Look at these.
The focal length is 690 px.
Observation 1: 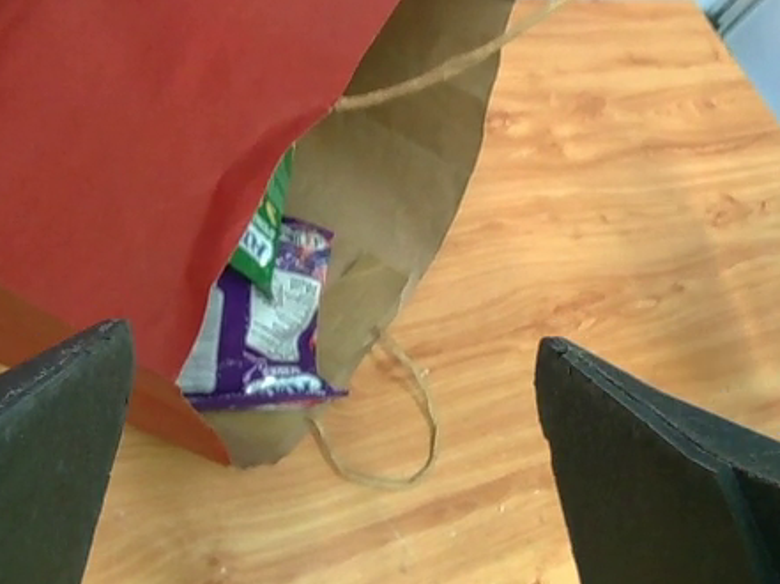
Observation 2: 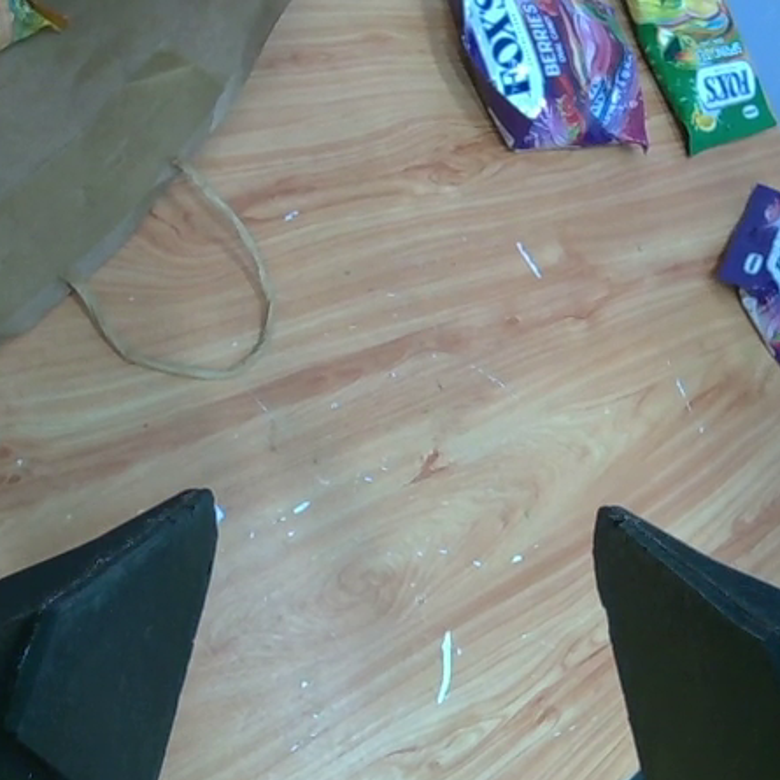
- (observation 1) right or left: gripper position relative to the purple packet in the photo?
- Right
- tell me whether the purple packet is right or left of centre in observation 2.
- Right
